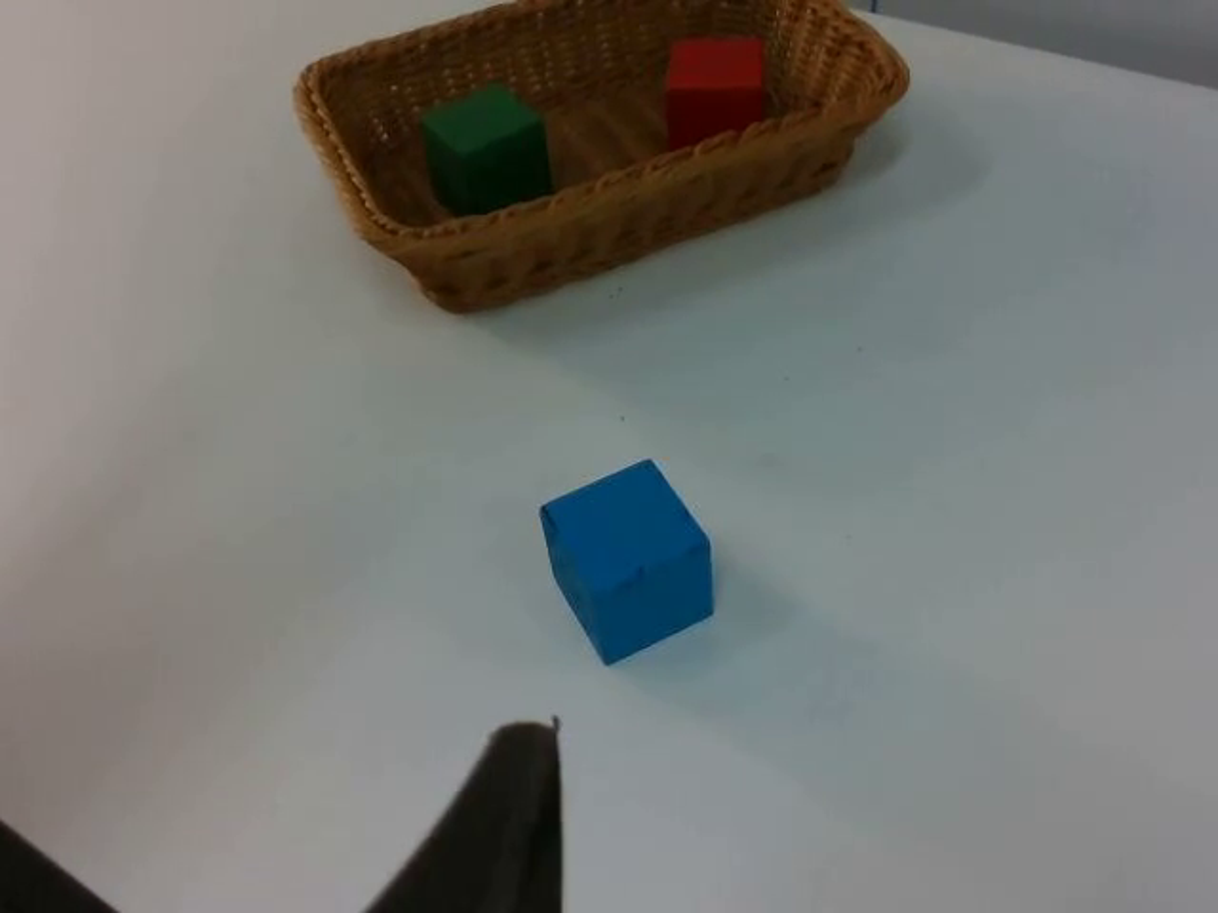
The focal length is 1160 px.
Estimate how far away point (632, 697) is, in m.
0.44
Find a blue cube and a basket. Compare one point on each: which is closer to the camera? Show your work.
Blue cube: pixel (628, 560), depth ~ 42.1 cm
Basket: pixel (573, 236), depth ~ 56.8 cm
Comparison: 42.1 < 56.8
Closer to the camera: blue cube
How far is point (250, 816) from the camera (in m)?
0.42
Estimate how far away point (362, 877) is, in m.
0.41
